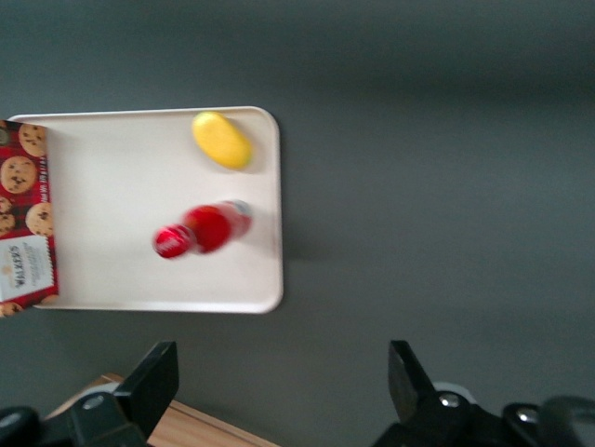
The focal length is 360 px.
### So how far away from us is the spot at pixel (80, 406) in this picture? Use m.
About 0.095 m.

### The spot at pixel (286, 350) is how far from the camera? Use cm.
About 48.9 cm.

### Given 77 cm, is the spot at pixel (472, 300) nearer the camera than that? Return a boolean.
True

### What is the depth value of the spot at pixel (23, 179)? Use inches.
About 17.9 in.

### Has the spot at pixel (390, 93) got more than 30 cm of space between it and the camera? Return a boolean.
True

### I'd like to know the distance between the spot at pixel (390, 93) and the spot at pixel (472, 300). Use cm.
About 28.3 cm.

